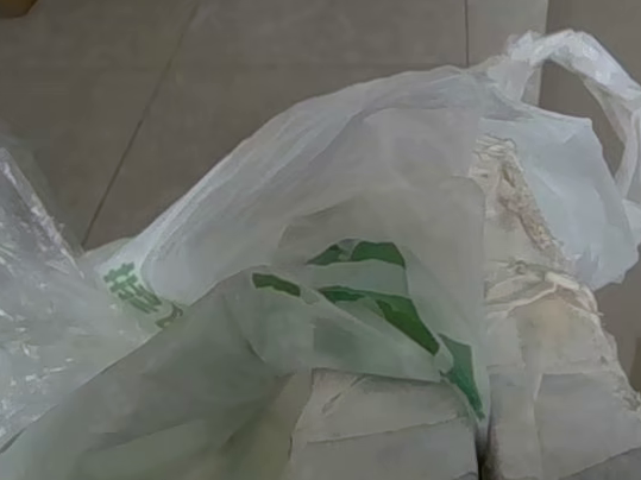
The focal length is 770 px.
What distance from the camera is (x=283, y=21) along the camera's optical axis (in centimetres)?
167.7

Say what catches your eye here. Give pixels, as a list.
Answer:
- trash bag (184, 324)

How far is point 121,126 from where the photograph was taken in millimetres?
1458

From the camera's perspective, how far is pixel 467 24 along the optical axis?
63.03 inches

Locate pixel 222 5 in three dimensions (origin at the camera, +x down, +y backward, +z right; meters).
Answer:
(-0.539, -1.753, -0.221)

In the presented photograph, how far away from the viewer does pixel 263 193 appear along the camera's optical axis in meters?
0.207

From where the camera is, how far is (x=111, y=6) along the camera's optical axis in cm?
179.8

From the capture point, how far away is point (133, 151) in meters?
1.401

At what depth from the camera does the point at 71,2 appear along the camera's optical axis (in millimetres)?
1825

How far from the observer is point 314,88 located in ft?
4.723
